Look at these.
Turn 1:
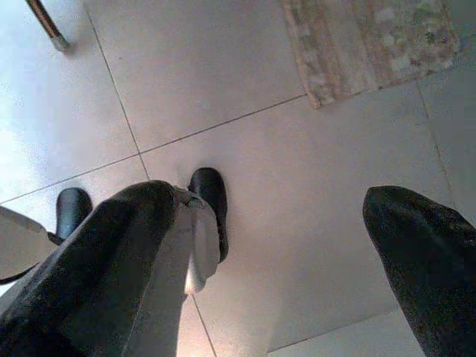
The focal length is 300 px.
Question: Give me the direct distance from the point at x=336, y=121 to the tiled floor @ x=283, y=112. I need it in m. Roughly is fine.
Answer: approx. 0.11 m

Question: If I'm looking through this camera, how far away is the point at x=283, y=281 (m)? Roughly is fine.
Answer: approx. 0.63 m

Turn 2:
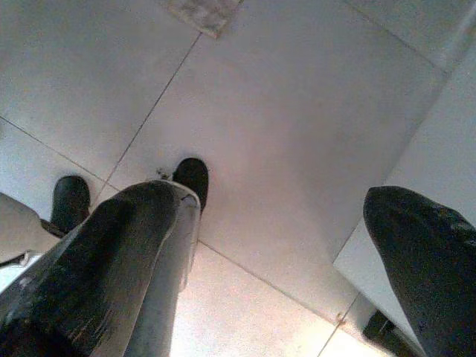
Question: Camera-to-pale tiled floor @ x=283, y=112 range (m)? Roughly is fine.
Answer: approx. 0.61 m

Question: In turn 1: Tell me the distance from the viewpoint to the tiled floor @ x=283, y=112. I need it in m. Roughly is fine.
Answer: approx. 0.60 m

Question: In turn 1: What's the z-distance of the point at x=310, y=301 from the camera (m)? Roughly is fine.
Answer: approx. 0.63 m

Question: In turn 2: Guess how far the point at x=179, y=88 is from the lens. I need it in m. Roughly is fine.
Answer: approx. 0.60 m

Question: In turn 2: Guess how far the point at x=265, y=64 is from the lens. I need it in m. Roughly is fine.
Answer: approx. 0.60 m

